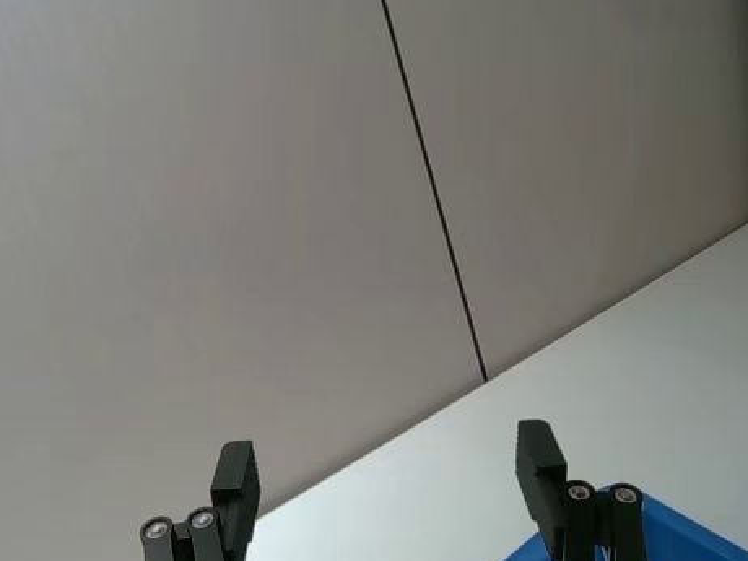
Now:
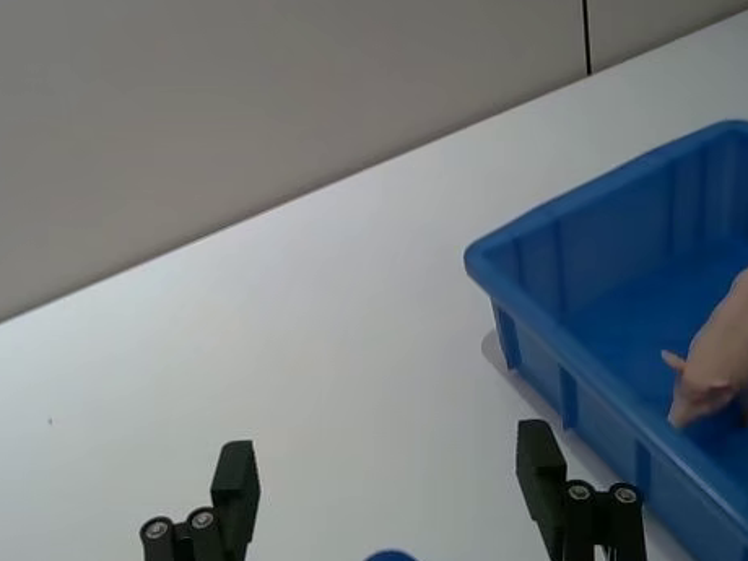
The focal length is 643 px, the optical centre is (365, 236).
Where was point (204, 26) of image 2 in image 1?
[88, 397]
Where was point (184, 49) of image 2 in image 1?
[67, 423]
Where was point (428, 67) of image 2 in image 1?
[325, 399]
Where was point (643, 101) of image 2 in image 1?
[537, 415]
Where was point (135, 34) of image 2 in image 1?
[13, 417]
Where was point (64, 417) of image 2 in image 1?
out of view
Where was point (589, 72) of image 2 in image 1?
[485, 378]
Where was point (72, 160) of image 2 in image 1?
out of view
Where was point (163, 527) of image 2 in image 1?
on the gripper
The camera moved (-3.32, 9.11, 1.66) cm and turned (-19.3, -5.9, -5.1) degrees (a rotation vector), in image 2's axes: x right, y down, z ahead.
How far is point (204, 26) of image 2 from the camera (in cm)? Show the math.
Match in image 1: (88, 397)
Lens distortion: small
With the camera's turn undone = (88, 397) rotated by (19.3, 5.9, 5.1) degrees = (165, 154)
Shift in y = 154 - 26 = 128 px
Pixels from centre = 154 - 236 = -82 px
Depth = (focal length × move down - pixels from centre × move ahead) / shift = (643 × 9.11 - (-82) × 1.66) / 128 = (5857.73 - (-136.12)) / 128 = 5993.85 / 128 = 46.8 cm
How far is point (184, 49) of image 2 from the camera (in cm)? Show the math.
Match in image 1: (67, 423)
Lens distortion: small
With the camera's turn undone = (67, 423) rotated by (19.3, 5.9, 5.1) degrees = (147, 176)
Shift in y = 176 - 49 = 127 px
Pixels from centre = 176 - 236 = -60 px
Depth = (focal length × move down - pixels from centre × move ahead) / shift = (643 × 9.11 - (-60) × 1.66) / 127 = (5857.73 - (-99.6)) / 127 = 5957.33 / 127 = 46.9 cm
